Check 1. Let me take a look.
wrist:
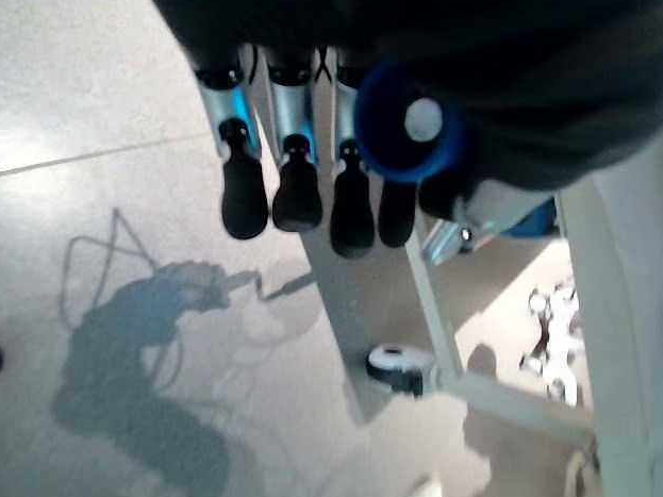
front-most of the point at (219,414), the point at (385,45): the point at (385,45)
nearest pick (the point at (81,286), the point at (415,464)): the point at (81,286)
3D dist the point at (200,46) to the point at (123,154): 50.7 centimeters
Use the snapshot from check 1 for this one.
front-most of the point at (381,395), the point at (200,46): the point at (200,46)
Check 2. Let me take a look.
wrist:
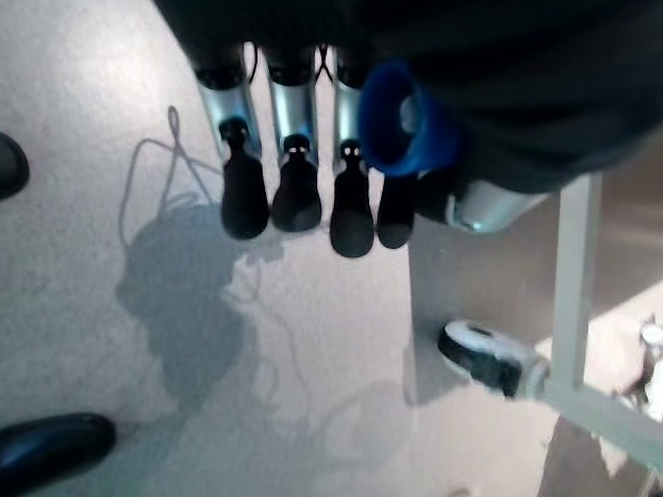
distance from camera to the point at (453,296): 62.4 centimeters
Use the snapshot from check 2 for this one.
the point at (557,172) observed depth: 7.1 centimeters
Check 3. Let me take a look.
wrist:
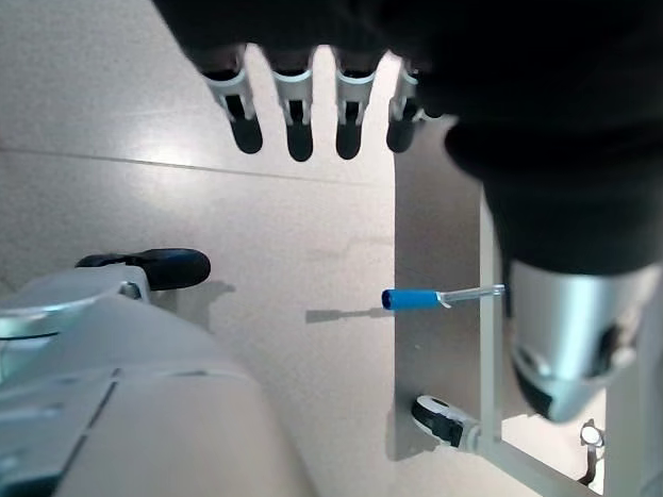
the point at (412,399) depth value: 83.8 centimeters
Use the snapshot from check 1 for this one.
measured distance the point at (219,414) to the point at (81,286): 29.2 centimeters
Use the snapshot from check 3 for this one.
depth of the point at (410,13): 6.2 centimeters
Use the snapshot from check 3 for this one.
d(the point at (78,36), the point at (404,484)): 114.8 centimeters
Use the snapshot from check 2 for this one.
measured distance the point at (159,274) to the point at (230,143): 32.0 centimeters
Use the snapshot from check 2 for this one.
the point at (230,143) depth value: 11.7 centimeters
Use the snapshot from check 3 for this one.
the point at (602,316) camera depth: 8.2 centimeters
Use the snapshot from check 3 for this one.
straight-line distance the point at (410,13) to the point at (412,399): 91.1 centimeters
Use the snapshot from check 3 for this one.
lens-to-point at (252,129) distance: 15.0 centimeters
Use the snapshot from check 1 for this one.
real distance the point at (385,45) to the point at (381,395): 84.1 centimeters
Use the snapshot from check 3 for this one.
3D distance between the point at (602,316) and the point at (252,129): 14.2 centimeters
